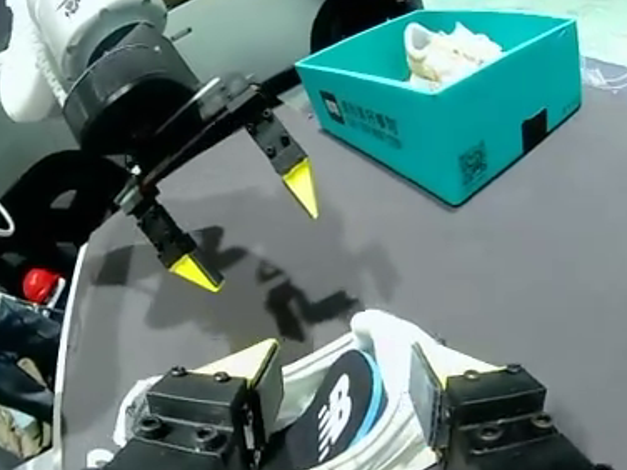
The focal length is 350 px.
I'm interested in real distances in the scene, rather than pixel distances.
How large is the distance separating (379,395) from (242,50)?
8.284 feet

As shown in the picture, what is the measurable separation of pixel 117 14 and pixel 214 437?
24.5 centimetres

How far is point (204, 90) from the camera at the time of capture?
206mm

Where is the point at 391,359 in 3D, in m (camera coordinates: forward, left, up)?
(0.162, -0.037, -0.061)

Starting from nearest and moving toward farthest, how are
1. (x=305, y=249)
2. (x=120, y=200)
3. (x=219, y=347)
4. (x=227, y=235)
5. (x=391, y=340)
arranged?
(x=391, y=340) < (x=120, y=200) < (x=219, y=347) < (x=305, y=249) < (x=227, y=235)

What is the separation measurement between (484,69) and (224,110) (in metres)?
0.251

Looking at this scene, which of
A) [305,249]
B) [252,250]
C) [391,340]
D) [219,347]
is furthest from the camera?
[252,250]

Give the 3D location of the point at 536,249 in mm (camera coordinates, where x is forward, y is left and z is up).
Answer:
(286, -208, -16)

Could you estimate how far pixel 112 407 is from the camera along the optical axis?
0.360 m

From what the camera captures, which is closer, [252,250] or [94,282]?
[252,250]

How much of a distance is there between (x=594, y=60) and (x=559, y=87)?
2.584m

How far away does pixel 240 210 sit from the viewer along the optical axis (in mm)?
556

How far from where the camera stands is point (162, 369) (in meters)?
0.376

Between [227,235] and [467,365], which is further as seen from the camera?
[227,235]

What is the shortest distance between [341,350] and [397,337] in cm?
5.6

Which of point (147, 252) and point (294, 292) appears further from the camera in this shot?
point (147, 252)

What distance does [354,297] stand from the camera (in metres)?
0.343

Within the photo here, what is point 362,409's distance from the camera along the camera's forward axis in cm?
16.6

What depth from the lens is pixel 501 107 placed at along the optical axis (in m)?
0.323

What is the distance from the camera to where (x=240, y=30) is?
83.80 inches

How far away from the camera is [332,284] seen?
1.210 ft

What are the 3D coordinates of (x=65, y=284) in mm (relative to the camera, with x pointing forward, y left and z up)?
(1544, 1331, -278)

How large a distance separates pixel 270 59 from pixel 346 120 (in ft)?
7.064
